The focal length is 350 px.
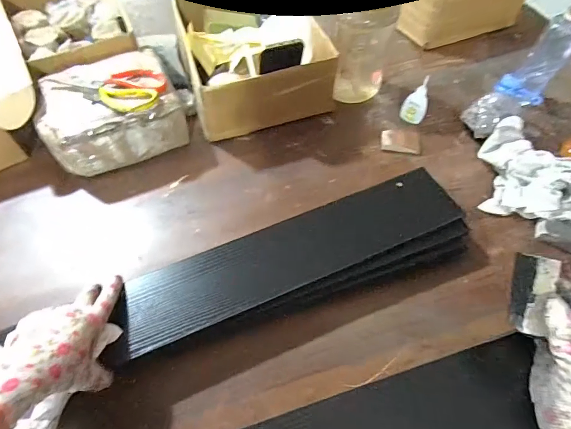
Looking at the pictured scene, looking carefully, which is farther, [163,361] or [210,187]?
[210,187]

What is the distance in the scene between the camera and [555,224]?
548 millimetres

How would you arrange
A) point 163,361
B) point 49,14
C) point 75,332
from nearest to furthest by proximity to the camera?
point 75,332 < point 163,361 < point 49,14

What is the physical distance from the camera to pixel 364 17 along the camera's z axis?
602 millimetres

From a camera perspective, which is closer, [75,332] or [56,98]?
[75,332]

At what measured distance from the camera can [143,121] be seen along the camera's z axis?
1.808 ft

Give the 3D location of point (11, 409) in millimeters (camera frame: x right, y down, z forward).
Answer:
(-226, 161, 270)

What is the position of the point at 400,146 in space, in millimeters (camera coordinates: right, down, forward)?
(201, -120, 649)

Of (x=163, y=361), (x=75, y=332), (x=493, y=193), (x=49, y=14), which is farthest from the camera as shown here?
(x=49, y=14)

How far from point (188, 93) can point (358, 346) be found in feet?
1.753

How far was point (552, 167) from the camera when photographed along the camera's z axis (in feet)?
1.902

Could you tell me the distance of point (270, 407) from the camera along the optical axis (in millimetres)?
438

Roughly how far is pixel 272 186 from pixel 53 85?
0.408 m

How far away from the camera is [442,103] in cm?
72.2

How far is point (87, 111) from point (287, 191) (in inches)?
13.95

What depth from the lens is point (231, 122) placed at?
618 mm

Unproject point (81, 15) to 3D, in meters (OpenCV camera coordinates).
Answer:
(-0.423, -0.412, 0.695)

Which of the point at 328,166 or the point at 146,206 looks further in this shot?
the point at 328,166

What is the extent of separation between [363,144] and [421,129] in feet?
0.366

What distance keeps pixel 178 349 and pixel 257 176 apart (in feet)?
1.019

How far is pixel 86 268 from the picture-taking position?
0.518 meters

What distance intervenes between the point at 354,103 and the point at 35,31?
661 millimetres

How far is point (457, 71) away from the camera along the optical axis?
759mm
